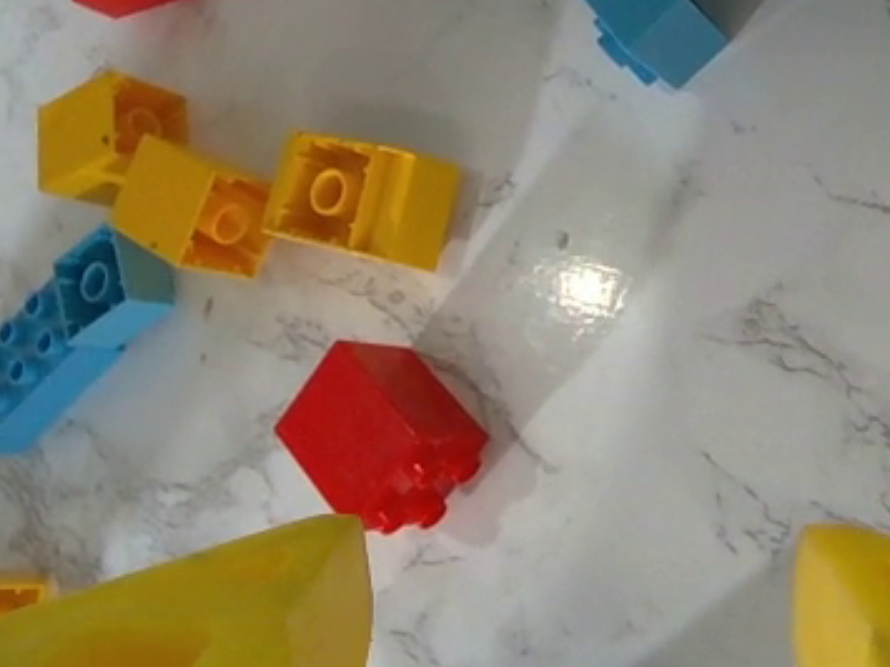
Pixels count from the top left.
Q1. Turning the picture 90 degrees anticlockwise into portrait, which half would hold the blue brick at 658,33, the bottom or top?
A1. top

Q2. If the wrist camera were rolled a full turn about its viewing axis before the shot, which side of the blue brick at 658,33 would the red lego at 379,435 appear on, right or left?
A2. left

